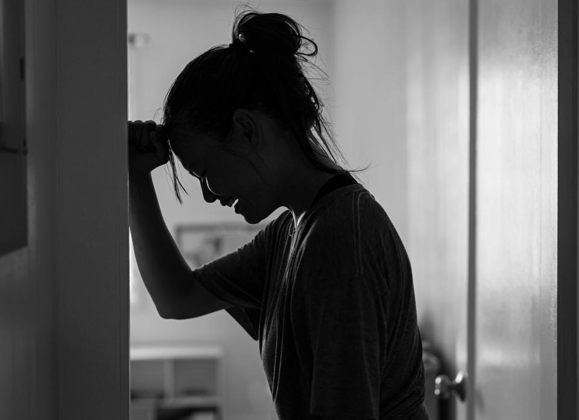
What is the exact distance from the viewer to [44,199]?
61cm

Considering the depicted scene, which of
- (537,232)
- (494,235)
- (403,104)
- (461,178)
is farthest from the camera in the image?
(403,104)

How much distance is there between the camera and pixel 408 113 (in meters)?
2.05

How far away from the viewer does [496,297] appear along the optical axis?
119 centimetres

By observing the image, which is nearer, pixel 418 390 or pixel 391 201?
pixel 418 390

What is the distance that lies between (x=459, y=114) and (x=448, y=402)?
0.71 meters

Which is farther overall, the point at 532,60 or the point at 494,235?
the point at 494,235

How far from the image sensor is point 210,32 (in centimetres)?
368

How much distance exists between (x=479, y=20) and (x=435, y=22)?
492 mm

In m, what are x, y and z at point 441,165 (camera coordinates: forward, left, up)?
(1.73, -0.40, 0.12)

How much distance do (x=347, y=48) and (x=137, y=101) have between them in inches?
48.3

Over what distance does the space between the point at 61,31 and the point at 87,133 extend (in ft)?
0.34

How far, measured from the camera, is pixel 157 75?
366cm

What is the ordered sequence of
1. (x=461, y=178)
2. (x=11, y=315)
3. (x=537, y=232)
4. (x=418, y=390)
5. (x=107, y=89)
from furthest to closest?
(x=461, y=178), (x=537, y=232), (x=418, y=390), (x=107, y=89), (x=11, y=315)

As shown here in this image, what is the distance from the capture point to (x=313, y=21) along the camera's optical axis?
12.3 feet

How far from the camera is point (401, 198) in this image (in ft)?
7.26

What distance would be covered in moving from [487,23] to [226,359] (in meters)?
2.87

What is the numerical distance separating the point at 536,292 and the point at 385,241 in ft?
1.32

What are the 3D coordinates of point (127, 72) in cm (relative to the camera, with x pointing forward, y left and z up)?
(68, 17, 14)

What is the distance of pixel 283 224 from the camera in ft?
3.06

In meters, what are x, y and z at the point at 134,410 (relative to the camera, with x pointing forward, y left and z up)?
(3.42, 0.82, -1.05)

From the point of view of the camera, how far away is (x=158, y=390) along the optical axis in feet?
11.7

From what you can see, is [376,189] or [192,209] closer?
[376,189]
